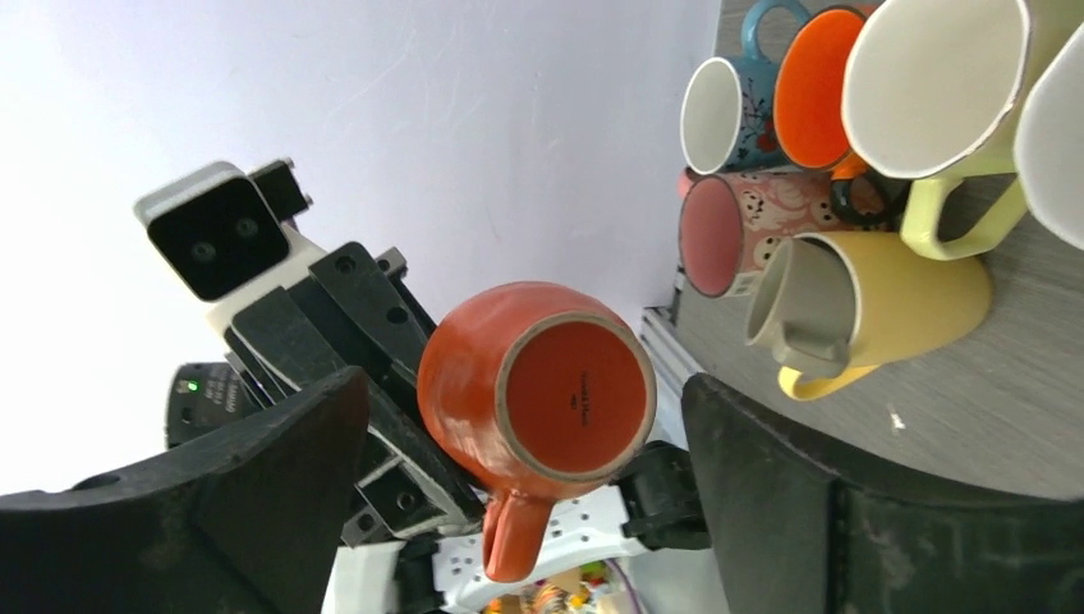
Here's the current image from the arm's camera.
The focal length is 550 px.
Looking at the image, the yellow cup at (923, 297) is positioned relative to the yellow mug at (938, 79) in this vertical direction: down.
Left/right direction to push the yellow mug at (938, 79) to the pink mug at (747, 210): left.
Compared with the light blue cup at (727, 127), the yellow cup at (923, 297) sits to the right in the photo.
The side of the image the yellow mug at (938, 79) must move toward to reach the brown-orange cup at (536, 376) is the left.
In image terms, the vertical direction the brown-orange cup at (536, 376) must move to reach the pink mug at (747, 210) is up.
